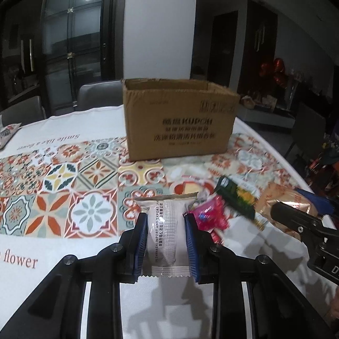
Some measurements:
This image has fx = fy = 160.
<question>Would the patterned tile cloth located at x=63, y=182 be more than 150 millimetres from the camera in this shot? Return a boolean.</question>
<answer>true</answer>
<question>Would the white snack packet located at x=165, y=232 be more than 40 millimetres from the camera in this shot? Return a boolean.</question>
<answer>true</answer>
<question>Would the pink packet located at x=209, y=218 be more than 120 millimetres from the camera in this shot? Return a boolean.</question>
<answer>true</answer>
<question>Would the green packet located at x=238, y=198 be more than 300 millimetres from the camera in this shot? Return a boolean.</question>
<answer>false</answer>
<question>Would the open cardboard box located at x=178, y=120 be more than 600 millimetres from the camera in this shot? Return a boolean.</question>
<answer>false</answer>
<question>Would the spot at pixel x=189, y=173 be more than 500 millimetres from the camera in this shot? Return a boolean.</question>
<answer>false</answer>
